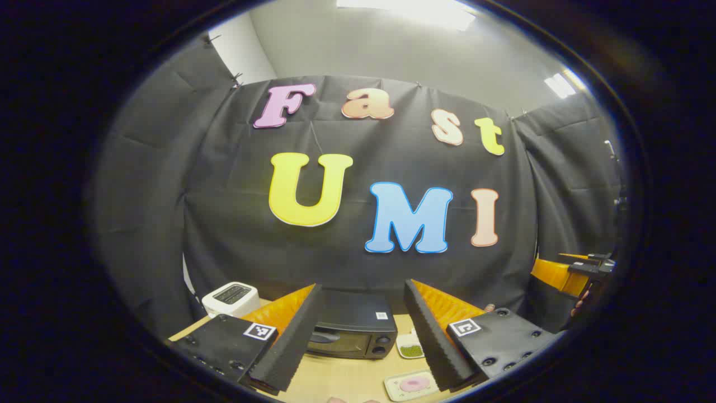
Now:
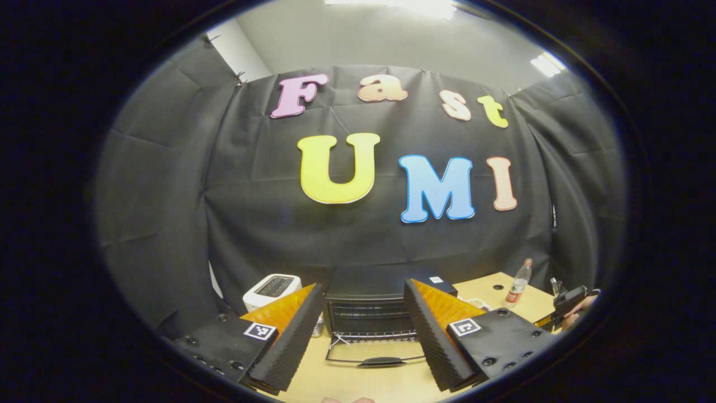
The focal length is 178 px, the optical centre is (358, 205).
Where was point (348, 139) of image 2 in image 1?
[320, 159]
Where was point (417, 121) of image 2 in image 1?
[399, 144]
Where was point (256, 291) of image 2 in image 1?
[215, 295]
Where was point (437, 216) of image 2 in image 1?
[405, 248]
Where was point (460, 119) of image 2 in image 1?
[449, 143]
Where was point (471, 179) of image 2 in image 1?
[448, 212]
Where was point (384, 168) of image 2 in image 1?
[354, 194]
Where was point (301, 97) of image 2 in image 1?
[285, 108]
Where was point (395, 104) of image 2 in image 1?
[378, 123]
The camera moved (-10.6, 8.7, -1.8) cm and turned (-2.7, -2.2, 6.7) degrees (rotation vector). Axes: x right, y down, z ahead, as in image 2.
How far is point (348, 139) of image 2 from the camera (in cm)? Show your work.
In image 1: (320, 159)
Lens distortion: too large to triangulate
Depth by eye ≈ 71.2 cm
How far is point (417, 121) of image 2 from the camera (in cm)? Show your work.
In image 1: (399, 144)
Lens distortion: too large to triangulate
Depth by eye ≈ 71.6 cm
